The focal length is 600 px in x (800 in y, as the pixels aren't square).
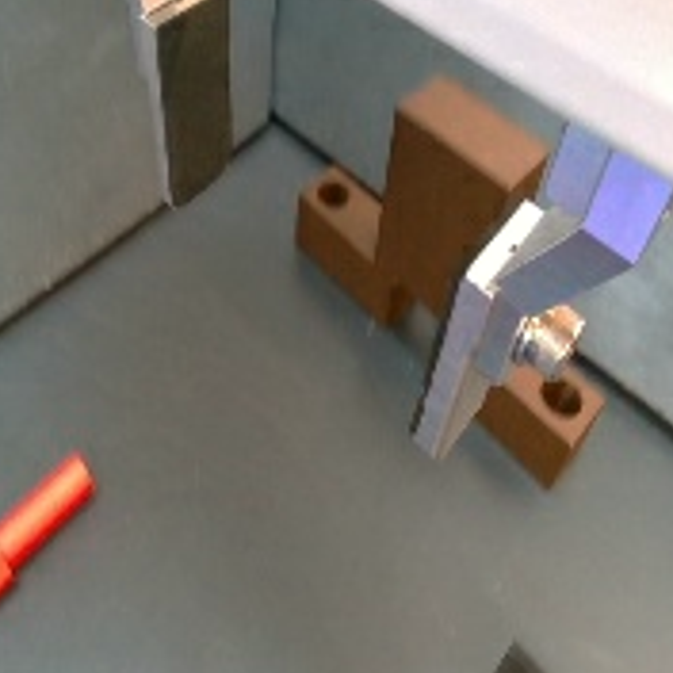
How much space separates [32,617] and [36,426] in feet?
0.258

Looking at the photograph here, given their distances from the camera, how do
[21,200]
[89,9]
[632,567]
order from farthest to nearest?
[89,9], [21,200], [632,567]

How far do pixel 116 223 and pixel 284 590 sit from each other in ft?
0.658

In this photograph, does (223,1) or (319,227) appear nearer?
(223,1)

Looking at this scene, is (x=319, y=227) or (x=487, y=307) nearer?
(x=487, y=307)

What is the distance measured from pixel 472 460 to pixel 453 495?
0.063ft

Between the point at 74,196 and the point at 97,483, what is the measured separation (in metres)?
0.137

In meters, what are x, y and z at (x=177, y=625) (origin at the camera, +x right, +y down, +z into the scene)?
(-0.068, 0.093, 0.245)

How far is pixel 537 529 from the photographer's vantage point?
288mm

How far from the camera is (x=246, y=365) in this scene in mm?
322

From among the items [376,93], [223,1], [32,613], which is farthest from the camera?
[376,93]

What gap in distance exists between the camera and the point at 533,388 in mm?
292

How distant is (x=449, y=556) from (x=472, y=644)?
3.1 centimetres

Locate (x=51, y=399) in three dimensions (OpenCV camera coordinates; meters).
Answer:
(-0.149, 0.024, 0.299)

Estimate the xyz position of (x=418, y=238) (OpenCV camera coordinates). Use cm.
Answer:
(3.8, -3.4, 29.6)

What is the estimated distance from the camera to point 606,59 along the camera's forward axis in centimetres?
6.9

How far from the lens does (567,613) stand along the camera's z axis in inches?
10.53

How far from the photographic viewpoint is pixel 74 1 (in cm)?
34.2

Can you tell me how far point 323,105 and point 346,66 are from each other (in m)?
0.023

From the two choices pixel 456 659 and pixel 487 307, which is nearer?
pixel 487 307

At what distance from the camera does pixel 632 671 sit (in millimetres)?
257

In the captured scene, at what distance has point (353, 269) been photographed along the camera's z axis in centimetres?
34.2

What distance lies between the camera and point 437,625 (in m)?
0.258
